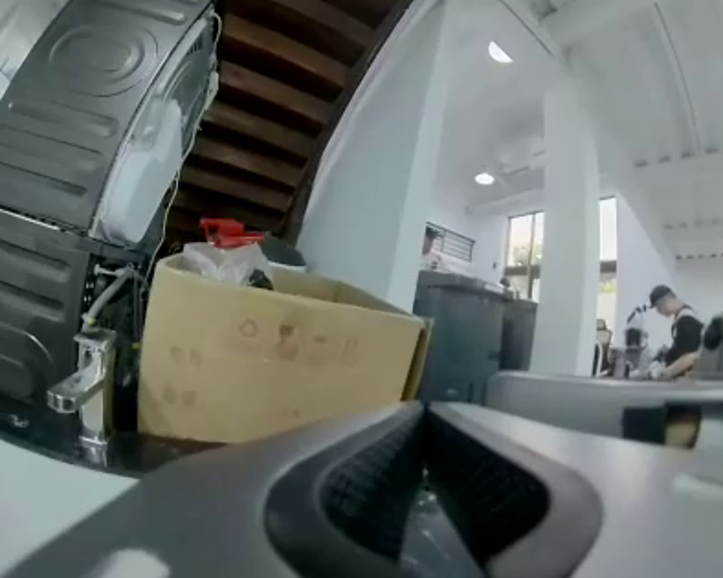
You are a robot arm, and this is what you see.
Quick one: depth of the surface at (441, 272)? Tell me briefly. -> Around 107 cm.
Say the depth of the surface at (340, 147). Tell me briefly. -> About 191 cm from the camera.
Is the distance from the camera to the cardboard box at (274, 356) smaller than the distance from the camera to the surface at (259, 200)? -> yep
